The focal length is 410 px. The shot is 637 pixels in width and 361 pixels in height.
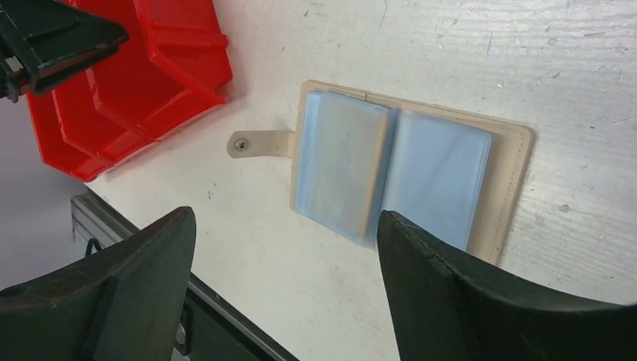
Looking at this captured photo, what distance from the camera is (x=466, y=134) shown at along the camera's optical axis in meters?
0.22

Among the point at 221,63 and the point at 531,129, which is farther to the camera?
the point at 221,63

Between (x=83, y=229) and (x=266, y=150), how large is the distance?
54.3 cm

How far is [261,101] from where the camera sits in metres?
0.34

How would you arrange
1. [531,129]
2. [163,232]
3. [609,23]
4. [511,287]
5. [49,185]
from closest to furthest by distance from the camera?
[511,287] < [163,232] < [609,23] < [531,129] < [49,185]

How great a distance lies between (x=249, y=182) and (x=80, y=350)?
0.30 meters

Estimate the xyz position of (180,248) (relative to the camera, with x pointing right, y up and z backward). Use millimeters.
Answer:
(-43, -21, -126)

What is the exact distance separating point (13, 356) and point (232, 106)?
330 mm

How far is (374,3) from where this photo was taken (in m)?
0.26

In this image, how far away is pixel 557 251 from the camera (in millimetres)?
215

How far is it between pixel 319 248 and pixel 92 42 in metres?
0.24

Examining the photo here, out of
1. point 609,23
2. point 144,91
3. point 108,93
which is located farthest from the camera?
point 144,91

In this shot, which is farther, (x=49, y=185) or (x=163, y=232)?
(x=49, y=185)

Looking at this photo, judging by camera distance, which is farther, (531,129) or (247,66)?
(247,66)

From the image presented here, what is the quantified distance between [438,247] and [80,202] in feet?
2.42

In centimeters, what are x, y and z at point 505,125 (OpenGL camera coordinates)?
(9.7, 2.9, -21.7)

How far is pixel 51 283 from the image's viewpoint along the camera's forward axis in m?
0.08

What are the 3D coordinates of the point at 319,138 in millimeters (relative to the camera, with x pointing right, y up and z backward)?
(0, 30, -295)

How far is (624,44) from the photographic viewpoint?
0.18 m

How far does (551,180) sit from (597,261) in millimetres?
43

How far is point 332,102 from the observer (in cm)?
28.1

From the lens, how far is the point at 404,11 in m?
0.24

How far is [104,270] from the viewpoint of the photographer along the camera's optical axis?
8.4 centimetres
